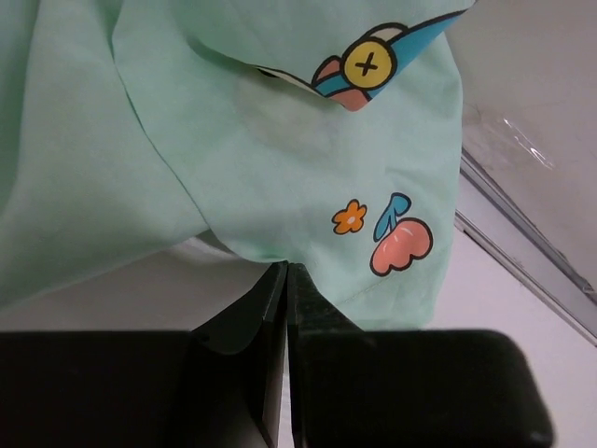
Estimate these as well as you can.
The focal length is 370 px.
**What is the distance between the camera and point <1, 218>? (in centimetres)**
9.1 cm

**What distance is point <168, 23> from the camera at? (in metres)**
0.103 m

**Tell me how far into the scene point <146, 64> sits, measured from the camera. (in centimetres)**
10.4 cm

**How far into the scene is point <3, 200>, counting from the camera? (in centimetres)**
9.3 cm

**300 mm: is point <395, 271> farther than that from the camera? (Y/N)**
N

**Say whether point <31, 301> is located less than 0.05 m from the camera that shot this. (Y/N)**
N

